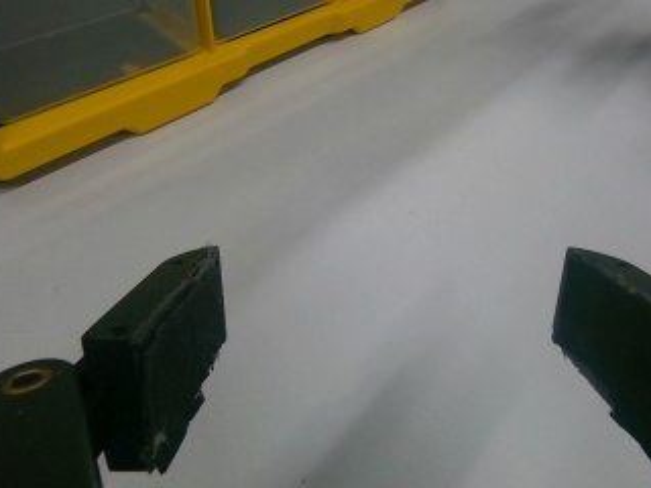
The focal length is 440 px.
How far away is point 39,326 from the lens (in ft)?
0.572

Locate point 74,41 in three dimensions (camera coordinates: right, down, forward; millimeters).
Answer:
(-117, -95, 210)

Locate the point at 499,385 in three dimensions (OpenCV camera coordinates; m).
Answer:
(0.069, 0.056, 0.170)

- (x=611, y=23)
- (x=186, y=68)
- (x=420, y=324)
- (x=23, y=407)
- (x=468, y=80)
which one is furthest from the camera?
(x=611, y=23)

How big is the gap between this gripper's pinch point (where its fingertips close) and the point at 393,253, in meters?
0.098

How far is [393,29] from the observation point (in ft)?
1.162

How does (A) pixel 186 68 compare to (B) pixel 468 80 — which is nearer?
(A) pixel 186 68

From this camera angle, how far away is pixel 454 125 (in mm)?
277

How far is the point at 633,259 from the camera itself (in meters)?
0.216

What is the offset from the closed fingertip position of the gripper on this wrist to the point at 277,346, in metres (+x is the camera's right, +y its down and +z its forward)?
(-0.036, 0.034, 0.063)

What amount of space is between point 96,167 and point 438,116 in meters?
0.201

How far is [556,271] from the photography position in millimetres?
207

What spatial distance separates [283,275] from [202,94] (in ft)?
0.438

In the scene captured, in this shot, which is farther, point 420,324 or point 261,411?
point 420,324

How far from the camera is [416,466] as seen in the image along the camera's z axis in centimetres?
15.0

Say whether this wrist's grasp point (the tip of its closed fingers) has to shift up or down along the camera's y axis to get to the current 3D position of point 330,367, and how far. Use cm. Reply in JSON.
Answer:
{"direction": "down", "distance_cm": 4.1}

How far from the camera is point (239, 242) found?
206 millimetres

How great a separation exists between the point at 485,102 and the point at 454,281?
0.157 meters

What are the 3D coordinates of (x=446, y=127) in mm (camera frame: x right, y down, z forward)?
(77, -74, 274)

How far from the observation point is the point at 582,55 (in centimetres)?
35.2

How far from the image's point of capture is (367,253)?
0.680 ft

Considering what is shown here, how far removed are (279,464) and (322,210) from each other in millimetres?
118

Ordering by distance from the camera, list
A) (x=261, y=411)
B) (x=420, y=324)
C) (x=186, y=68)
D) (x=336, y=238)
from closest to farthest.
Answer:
(x=261, y=411) < (x=420, y=324) < (x=336, y=238) < (x=186, y=68)

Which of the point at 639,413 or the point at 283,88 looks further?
the point at 283,88

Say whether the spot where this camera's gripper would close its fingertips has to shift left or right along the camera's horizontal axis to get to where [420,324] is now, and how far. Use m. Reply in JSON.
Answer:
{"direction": "right", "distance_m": 0.023}

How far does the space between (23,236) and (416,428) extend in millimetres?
186

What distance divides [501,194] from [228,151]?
0.501 ft
